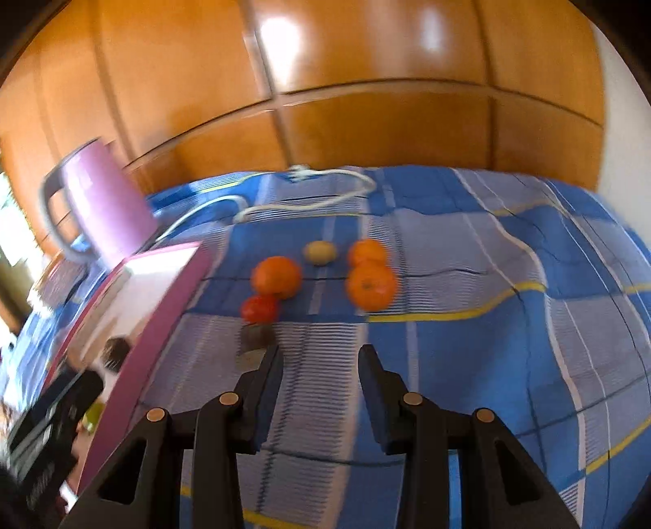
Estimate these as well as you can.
further back: the red tomato located at (260,307) or pixel (392,225): Pixel (392,225)
far object pixel (349,88) vs pixel (475,462): Pixel (349,88)
depth reading for pixel (285,466): 11.7 cm
pixel (327,483)/pixel (383,284) farther from lens: Pixel (383,284)
viewer distance to pixel (389,158): 40.1 cm
Distance (the red tomato located at (260,307), pixel (285,466)): 12.0 cm
pixel (475,462) → pixel (349,88) length: 46.5 cm
line length pixel (327,483) to pixel (383,284): 13.7 cm
